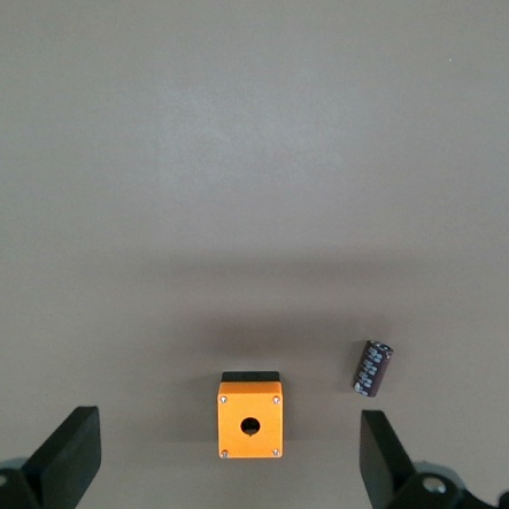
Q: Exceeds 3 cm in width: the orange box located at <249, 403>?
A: yes
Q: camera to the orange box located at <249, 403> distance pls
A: 0.500 m
